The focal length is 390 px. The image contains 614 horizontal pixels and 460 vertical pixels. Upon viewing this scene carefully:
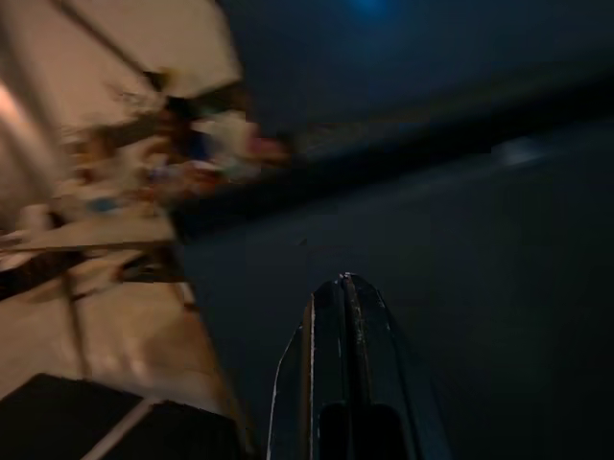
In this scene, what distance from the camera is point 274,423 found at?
2.78 inches

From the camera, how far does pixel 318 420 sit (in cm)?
6.7

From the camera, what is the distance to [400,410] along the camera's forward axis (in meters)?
0.066

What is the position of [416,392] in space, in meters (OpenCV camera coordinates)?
(0.020, 0.031, 0.072)

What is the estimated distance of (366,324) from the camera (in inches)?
3.29

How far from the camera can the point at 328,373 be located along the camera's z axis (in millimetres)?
74

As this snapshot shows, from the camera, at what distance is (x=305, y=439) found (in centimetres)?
6.5

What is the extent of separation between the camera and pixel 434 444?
0.209 ft

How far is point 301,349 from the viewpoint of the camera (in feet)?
0.270

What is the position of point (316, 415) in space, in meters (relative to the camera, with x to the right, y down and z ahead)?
(0.001, 0.033, 0.067)

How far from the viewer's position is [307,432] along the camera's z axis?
65 millimetres
